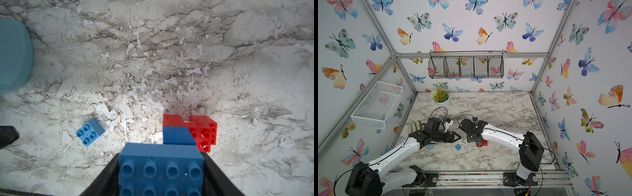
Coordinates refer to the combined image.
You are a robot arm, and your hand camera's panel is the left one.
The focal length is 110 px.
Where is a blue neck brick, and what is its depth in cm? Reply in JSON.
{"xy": [176, 135], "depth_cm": 11.2}
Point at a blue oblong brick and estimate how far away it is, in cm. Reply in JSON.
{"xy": [161, 171], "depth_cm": 6.9}
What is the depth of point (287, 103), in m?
0.18
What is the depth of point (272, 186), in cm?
20.5
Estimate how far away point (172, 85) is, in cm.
19.2
